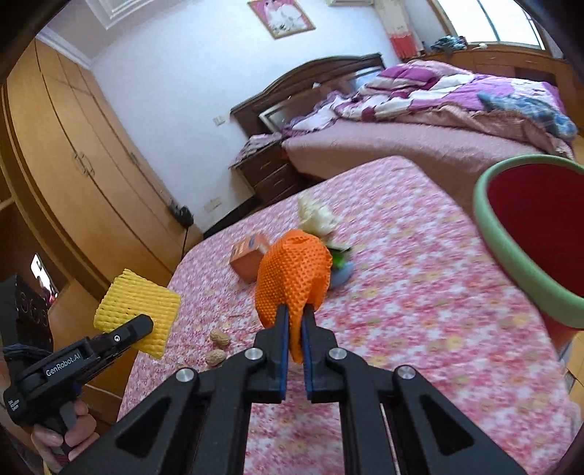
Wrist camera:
> Tell me the distance from the viewpoint to pixel (282, 102). Answer in a sentence.
Pixel (282, 102) sits 1.815 m from the camera.
> Straight-line distance, pixel (225, 236) to pixel (282, 102)? Answer in a sentence.
The distance of pixel (225, 236) from pixel (282, 102) is about 1.948 m.
> Out of pixel (217, 342) and pixel (189, 252), which is closer in? Answer in a sentence.
When pixel (217, 342) and pixel (189, 252) are compared by distance to the camera, the closer is pixel (217, 342).
> Tell me by how much pixel (293, 205) is farther from the camera than pixel (288, 240). Answer in a sentence.
The distance from the camera to pixel (293, 205) minus the distance to pixel (288, 240) comes out to 0.284 m.
> Check which of pixel (206, 335) and pixel (225, 236) is farther from the camera. Answer in a sentence.
In terms of distance to the camera, between pixel (206, 335) and pixel (225, 236) the larger belongs to pixel (225, 236).
> How far from pixel (293, 205) is pixel (189, 252)? Answer in a sentence.
Going straight from pixel (189, 252) to pixel (293, 205) covers 0.319 m.
